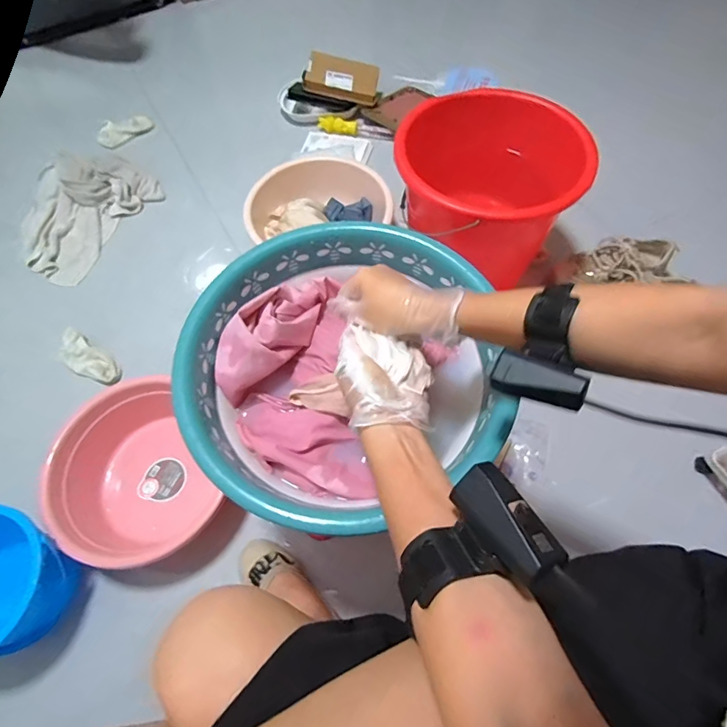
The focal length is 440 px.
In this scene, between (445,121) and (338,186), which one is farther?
(338,186)

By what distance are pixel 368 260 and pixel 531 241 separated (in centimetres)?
45.8

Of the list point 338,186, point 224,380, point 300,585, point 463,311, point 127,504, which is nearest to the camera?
point 463,311

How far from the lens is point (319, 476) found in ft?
1.595

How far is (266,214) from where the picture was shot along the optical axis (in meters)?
1.055

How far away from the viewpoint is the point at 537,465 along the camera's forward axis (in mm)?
808

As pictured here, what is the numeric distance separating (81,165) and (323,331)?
974mm

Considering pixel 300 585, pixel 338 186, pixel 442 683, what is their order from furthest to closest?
1. pixel 338 186
2. pixel 300 585
3. pixel 442 683

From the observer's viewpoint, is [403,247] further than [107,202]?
No

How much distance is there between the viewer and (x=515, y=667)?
225mm

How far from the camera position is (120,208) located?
1120mm

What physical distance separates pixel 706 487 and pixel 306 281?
839mm

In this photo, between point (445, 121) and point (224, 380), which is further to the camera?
point (445, 121)

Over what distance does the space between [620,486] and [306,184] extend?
96.7 cm

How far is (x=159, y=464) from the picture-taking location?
817 mm

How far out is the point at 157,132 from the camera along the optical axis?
49.83 inches

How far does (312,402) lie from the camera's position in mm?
523

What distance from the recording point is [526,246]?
0.891 metres

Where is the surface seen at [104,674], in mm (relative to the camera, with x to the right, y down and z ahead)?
(-582, 699, 987)

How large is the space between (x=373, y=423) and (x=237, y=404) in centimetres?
24.9

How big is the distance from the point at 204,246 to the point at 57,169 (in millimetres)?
416

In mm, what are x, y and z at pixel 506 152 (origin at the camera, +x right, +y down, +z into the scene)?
(290, -428, 891)

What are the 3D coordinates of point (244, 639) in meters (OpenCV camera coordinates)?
(-0.081, 0.189, 0.300)
